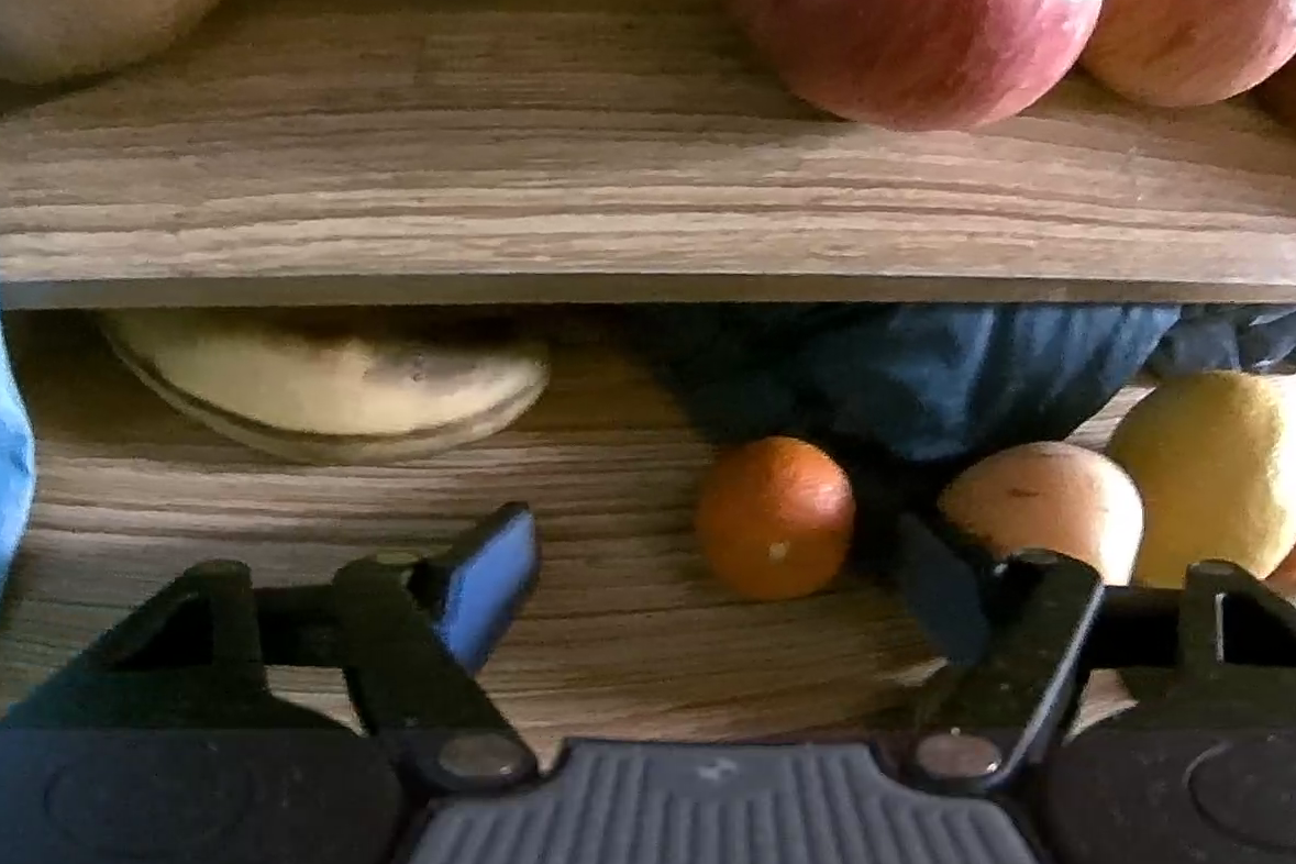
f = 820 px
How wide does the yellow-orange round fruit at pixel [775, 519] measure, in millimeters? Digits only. 30
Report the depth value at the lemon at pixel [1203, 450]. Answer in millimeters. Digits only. 157
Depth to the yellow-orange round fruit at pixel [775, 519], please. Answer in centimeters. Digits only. 14.9
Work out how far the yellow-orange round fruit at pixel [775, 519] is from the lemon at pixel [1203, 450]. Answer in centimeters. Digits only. 9.7
